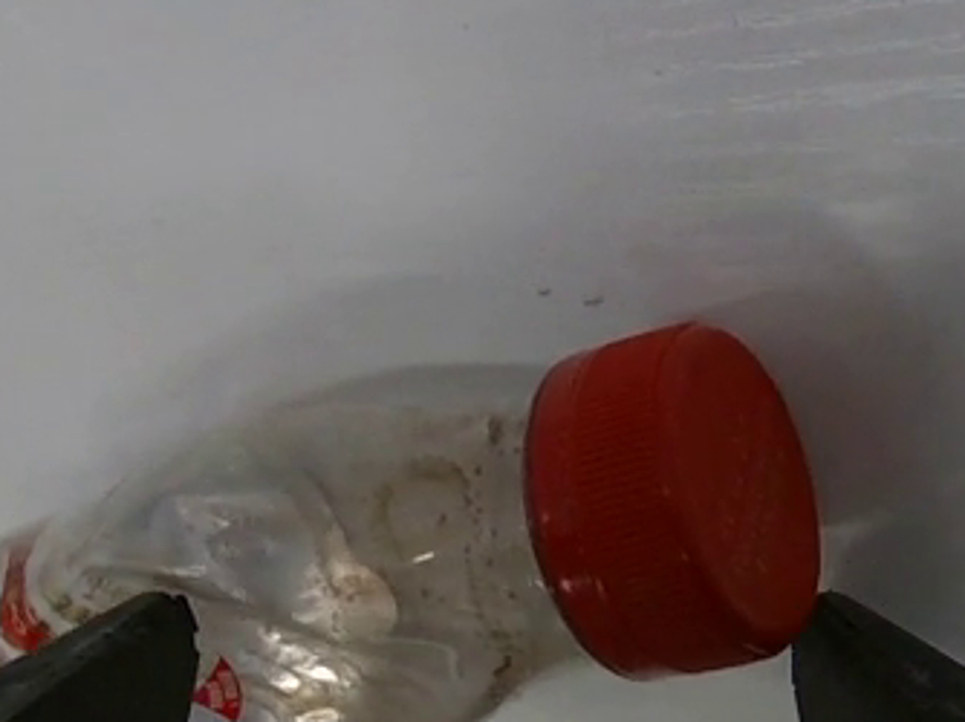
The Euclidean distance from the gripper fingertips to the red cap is 3.9 centimeters.
